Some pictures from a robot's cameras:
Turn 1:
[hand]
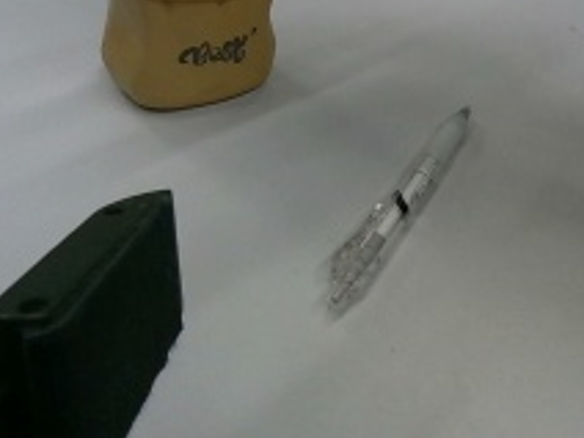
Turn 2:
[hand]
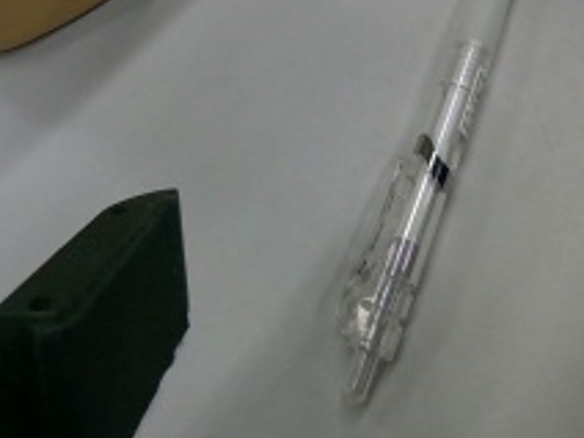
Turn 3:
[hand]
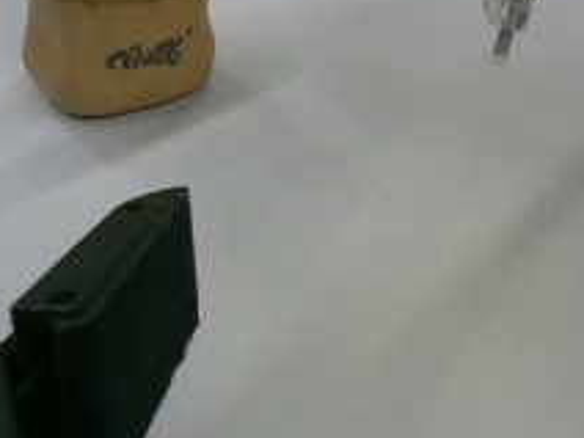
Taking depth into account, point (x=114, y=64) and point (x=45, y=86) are 34 mm apart.
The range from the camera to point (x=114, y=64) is 255 mm.
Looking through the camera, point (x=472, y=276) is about 238 mm away.
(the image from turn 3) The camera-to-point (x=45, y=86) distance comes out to 266 mm.
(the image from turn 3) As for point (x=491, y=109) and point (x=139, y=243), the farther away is point (x=491, y=109).
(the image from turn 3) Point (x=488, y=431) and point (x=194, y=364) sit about 100 mm from each other.
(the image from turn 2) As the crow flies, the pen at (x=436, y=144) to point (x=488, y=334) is 48 mm.
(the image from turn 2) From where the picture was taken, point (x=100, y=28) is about 178 mm away.
